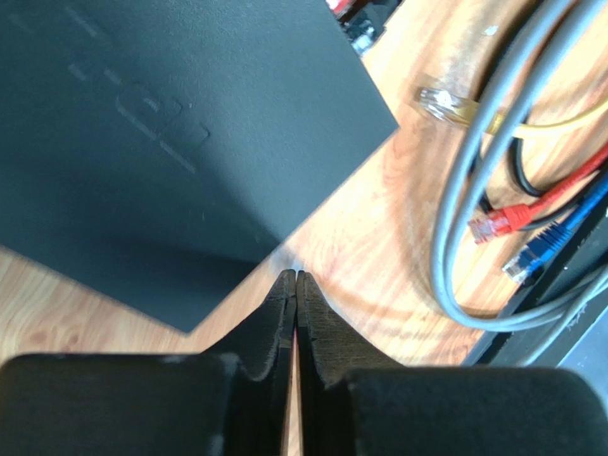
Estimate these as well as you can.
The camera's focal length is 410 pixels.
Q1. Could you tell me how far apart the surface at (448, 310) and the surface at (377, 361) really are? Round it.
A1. About 0.17 metres

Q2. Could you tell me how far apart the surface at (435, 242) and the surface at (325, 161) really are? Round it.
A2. About 0.09 metres

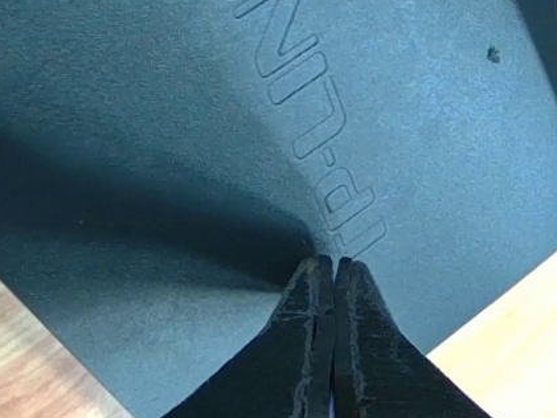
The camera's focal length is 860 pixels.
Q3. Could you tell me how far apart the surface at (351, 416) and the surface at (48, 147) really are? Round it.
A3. About 0.06 metres

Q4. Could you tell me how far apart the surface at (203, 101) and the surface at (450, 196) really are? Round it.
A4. About 0.06 metres

